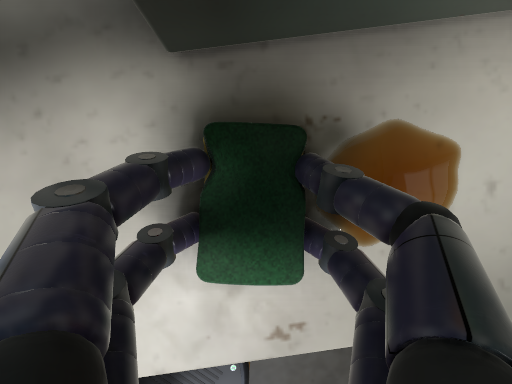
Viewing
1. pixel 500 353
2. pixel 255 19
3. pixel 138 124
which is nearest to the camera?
pixel 500 353

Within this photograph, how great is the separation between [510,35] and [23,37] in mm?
330

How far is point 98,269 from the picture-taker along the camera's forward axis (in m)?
0.058

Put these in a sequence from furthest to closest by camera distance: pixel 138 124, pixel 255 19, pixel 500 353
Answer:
pixel 138 124, pixel 255 19, pixel 500 353

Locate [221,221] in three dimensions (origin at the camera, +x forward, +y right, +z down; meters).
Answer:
(0.141, -0.020, 0.017)

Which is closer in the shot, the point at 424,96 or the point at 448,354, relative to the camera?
the point at 448,354

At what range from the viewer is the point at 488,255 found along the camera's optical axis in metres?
0.181

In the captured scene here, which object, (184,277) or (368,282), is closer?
(368,282)

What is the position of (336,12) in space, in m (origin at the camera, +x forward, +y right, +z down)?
(0.136, 0.045, -0.100)

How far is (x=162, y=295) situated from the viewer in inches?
6.98

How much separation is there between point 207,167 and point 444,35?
0.609 ft

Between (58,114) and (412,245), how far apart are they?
213 mm

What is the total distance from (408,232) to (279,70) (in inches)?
5.37

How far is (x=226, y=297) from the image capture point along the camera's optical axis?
0.179 metres

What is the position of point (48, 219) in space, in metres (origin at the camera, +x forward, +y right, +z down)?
(0.065, -0.056, 0.007)

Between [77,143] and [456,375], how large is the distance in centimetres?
21.0

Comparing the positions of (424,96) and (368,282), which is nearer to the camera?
(368,282)

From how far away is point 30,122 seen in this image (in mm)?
165

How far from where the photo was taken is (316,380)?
3.620ft

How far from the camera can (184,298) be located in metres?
0.178

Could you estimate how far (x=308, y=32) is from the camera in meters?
0.152

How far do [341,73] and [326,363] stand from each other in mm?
1291

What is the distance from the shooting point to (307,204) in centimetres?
17.5
